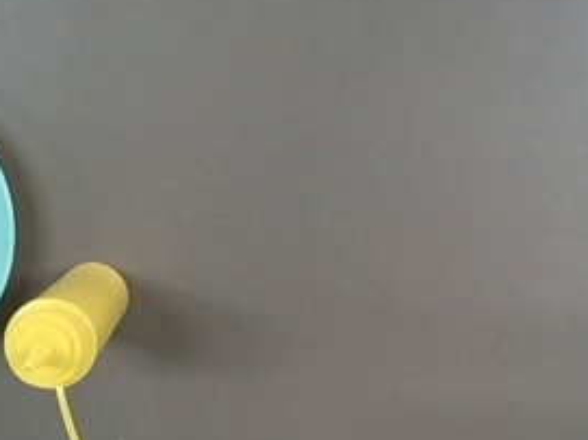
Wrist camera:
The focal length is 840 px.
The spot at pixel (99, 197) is 0 cm above the table.
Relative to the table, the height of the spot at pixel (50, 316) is 14 cm.
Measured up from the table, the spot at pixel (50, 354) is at 15 cm.
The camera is 56 cm above the table.
